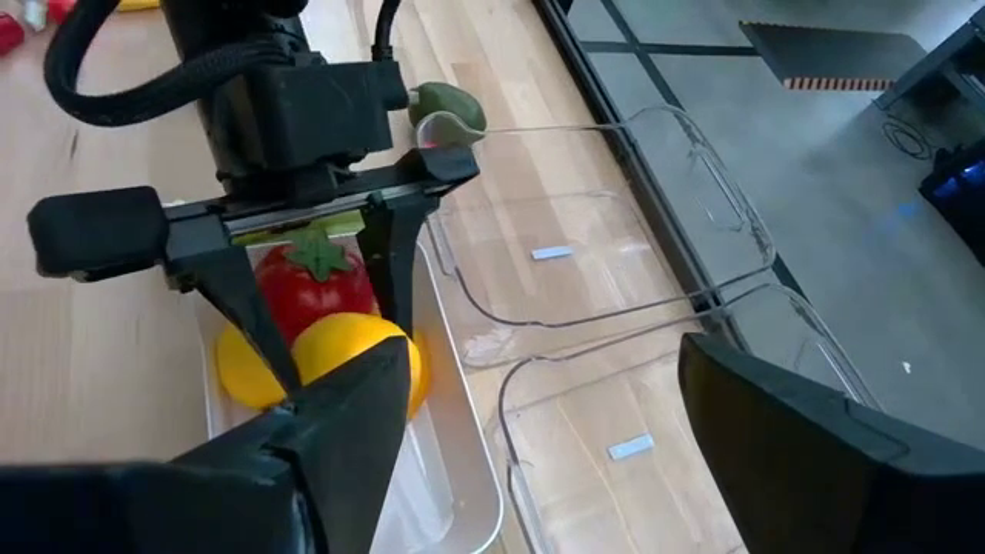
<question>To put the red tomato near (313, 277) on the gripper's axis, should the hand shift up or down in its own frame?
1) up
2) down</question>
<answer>2</answer>
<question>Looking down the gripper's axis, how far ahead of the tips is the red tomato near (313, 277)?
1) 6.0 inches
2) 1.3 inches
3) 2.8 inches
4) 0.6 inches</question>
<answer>1</answer>
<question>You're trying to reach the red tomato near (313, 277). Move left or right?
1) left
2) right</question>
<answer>1</answer>
